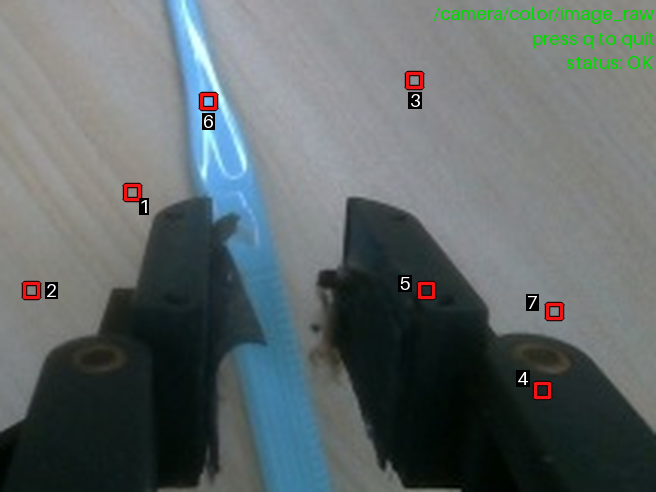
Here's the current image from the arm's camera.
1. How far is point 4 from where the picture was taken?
The z-distance from the camera to point 4 is 6.9 cm.
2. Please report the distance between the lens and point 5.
The distance from the camera to point 5 comes out to 7.9 cm.
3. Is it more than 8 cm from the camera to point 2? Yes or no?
Yes
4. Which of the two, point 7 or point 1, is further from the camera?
Depth comparison of point 7 and point 1: the farther is point 7.
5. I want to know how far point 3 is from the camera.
Measured from the camera, point 3 is 14.9 cm away.
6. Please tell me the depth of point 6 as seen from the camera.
Seen from the camera, point 6 lies at a depth of 13.6 cm.
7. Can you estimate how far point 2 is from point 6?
In the real scene, point 6 and point 2 are separated by 5.4 cm, point to point.
